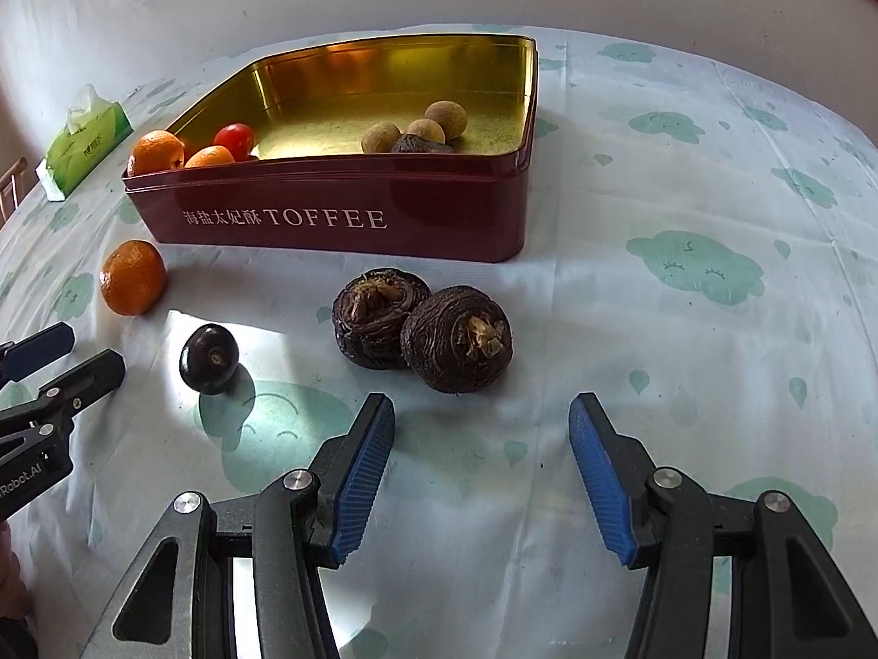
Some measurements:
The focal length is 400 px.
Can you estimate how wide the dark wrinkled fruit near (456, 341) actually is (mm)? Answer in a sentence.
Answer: The width of the dark wrinkled fruit near (456, 341) is 33 mm.
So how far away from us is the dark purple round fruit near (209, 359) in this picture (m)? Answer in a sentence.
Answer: The distance between the lens and the dark purple round fruit near (209, 359) is 0.120 m.
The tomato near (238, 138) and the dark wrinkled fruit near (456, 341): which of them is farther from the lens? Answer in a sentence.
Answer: Of the tomato near (238, 138) and the dark wrinkled fruit near (456, 341), the camera is farther from the tomato.
